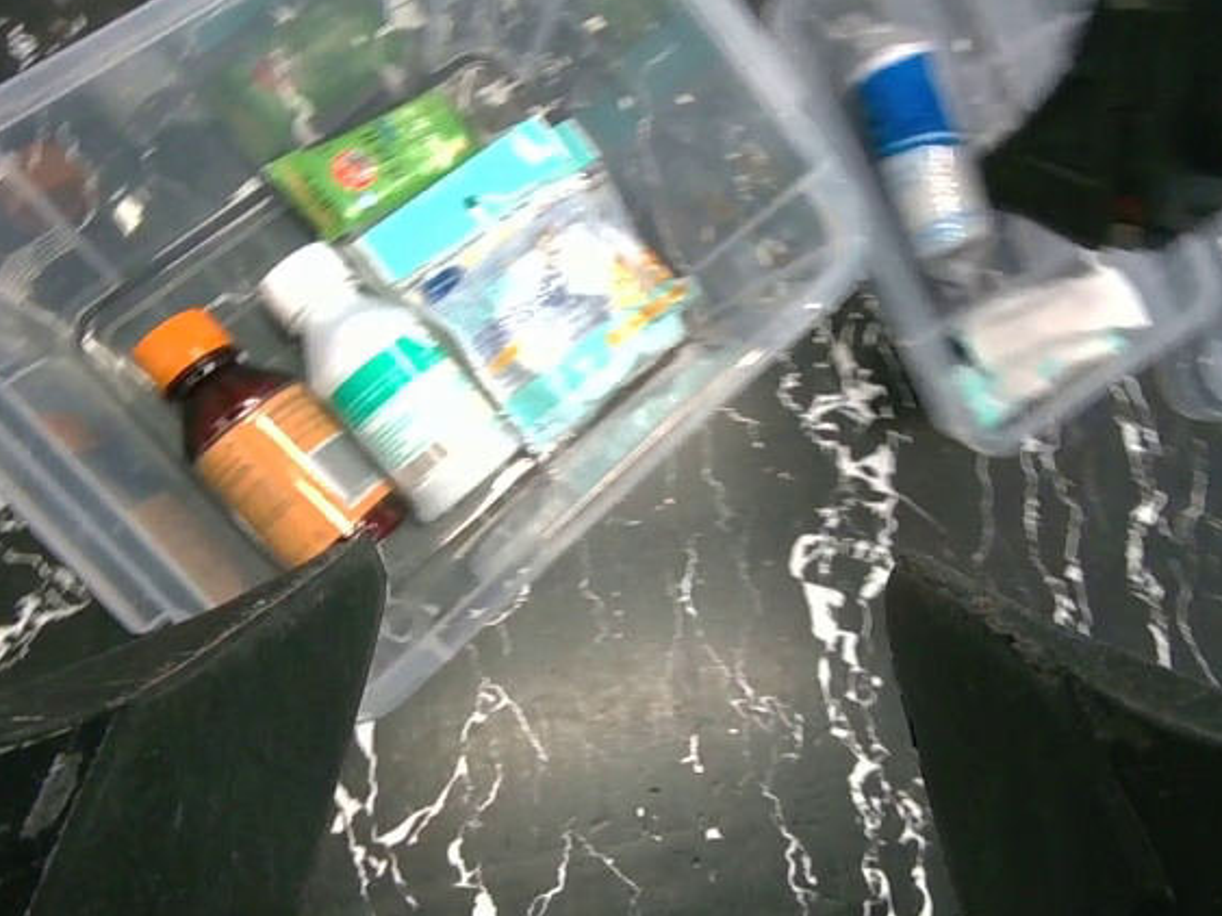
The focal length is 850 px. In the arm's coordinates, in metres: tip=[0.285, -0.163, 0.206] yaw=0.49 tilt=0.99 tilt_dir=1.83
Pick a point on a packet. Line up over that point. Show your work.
Packet: pixel (354, 179)
Going straight down, the gripper lands at: (544, 552)
Gap right in the image ≈ -0.050 m
Gap up in the image ≈ 0.129 m
Image right, in the arm's axes = (cos(yaw), sin(yaw)) = (cos(0.49), sin(0.49)) = (0.882, 0.471)
Image up, in the arm's axes = (-sin(yaw), cos(yaw)) = (-0.471, 0.882)
Move = gap right × image right + gap up × image up = -0.050 × (0.882, 0.471) + 0.129 × (-0.471, 0.882) = (-0.105, 0.090) m
Goal = tip + move = (0.285, -0.163) + (-0.105, 0.090) = (0.180, -0.073) m
Distance to move = √((-0.105)² + 0.090²) = 0.138 m
Lined up to begin with (within 0.02 m)? 0.138 ≥ 0.02, so no
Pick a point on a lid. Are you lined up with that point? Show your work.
Lid: pixel (174, 344)
Going straight down, the gripper lands at: (544, 552)
Gap right in the image ≈ -0.104 m
Gap up in the image ≈ 0.064 m
Image right, in the arm's axes = (cos(yaw), sin(yaw)) = (cos(0.49), sin(0.49)) = (0.882, 0.471)
Image up, in the arm's axes = (-sin(yaw), cos(yaw)) = (-0.471, 0.882)
Move = gap right × image right + gap up × image up = -0.104 × (0.882, 0.471) + 0.064 × (-0.471, 0.882) = (-0.122, 0.007) m
Goal = tip + move = (0.285, -0.163) + (-0.122, 0.007) = (0.163, -0.156) m
Distance to move = √((-0.122)² + 0.007²) = 0.122 m
Lined up (within 0.02 m)? 0.122 ≥ 0.02, so no
